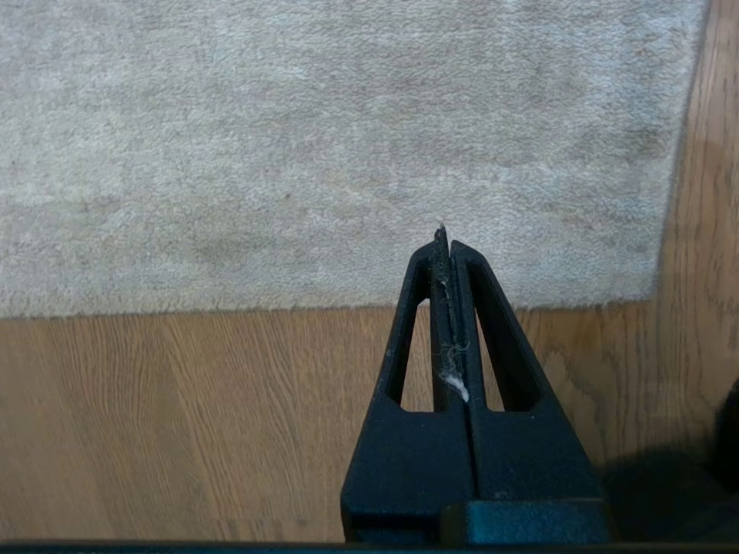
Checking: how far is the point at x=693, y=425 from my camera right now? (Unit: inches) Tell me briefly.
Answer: I'd say 20.2 in.
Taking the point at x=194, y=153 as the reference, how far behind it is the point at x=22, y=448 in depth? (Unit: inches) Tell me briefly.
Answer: Roughly 6.8 in farther from the camera.
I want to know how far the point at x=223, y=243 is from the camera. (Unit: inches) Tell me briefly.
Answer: The depth is 18.9 in.
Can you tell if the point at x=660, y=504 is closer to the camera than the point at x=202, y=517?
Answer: Yep.
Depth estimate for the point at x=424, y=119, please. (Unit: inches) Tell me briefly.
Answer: Somewhere near 16.6 in.
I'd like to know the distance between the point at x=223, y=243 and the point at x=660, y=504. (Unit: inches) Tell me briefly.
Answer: approx 19.4 in
